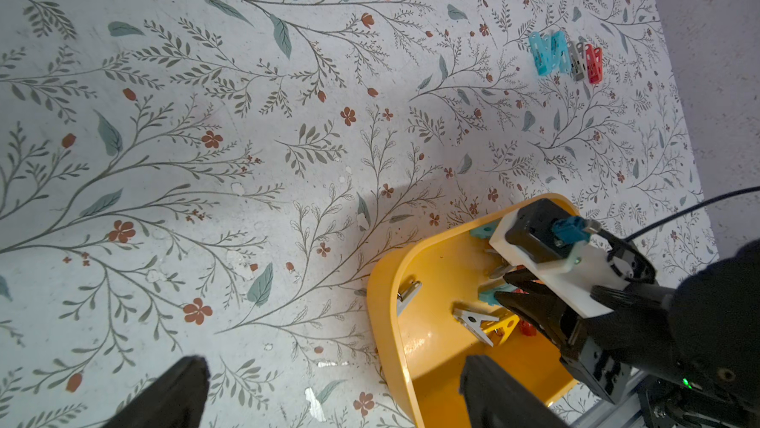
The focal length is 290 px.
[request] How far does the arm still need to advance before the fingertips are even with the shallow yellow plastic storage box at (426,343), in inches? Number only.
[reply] 5.3
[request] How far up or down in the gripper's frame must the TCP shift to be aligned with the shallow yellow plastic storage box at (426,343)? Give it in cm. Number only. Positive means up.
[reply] -15.2
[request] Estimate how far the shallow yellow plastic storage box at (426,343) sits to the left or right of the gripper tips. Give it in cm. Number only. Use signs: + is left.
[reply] -7.9
